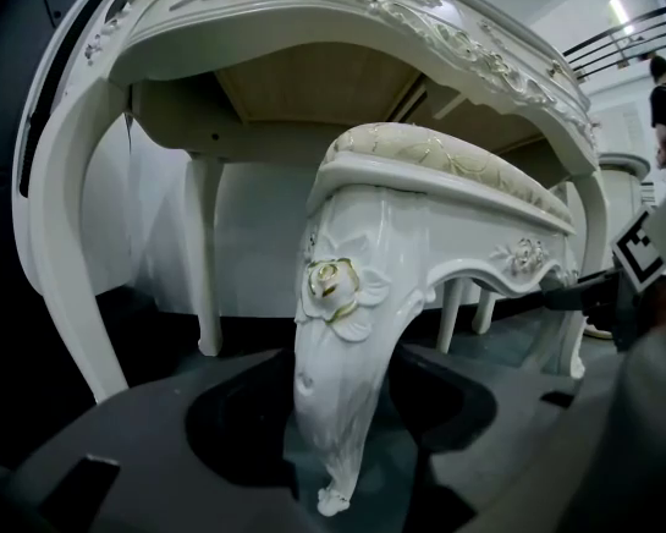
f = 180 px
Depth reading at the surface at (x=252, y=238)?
49.8 cm.

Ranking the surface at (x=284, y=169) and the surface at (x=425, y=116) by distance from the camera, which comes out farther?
The surface at (x=284, y=169).

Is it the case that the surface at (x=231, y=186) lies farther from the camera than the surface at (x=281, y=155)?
Yes.

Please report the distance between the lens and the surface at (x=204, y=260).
41.0 cm.

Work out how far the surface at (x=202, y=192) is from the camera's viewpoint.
37.5 cm.

